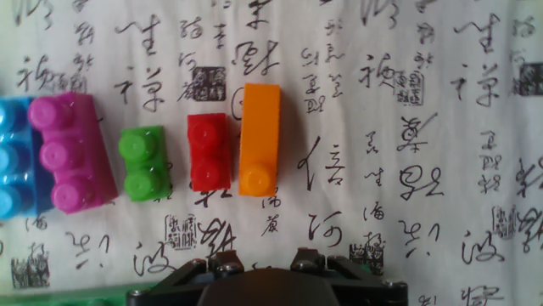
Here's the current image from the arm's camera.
[INFO] depth reading for the spot at (233, 127): 34.9 cm
[INFO] distance the spot at (84, 80) to the spot at (7, 24): 8.1 cm
[INFO] distance camera to the spot at (64, 143): 28.9 cm
[INFO] larger camera distance the spot at (395, 155) or the spot at (8, 206): The spot at (395, 155)
[INFO] estimated depth of the spot at (423, 222): 36.3 cm
[INFO] the spot at (8, 206) / the spot at (395, 155) distance: 32.2 cm
